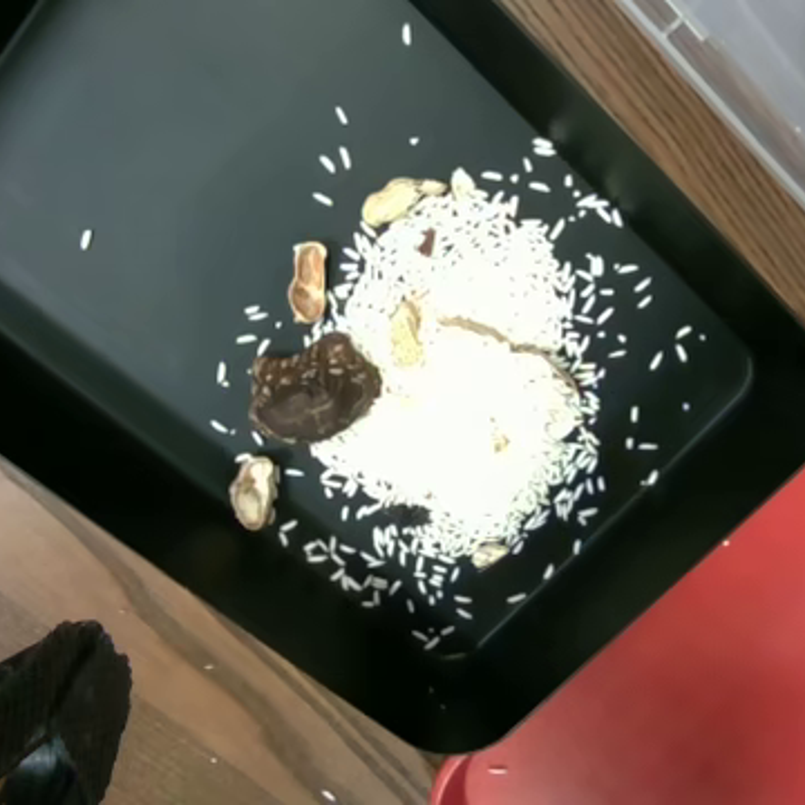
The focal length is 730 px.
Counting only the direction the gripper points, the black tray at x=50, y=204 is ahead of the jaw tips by 16.0 cm.
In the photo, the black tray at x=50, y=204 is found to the left of the gripper.
